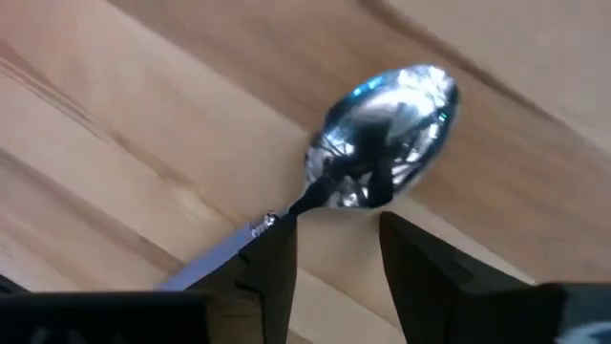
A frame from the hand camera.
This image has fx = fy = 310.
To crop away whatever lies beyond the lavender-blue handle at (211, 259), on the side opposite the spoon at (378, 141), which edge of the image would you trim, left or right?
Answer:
left
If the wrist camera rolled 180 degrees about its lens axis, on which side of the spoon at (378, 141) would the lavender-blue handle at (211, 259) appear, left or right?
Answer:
right
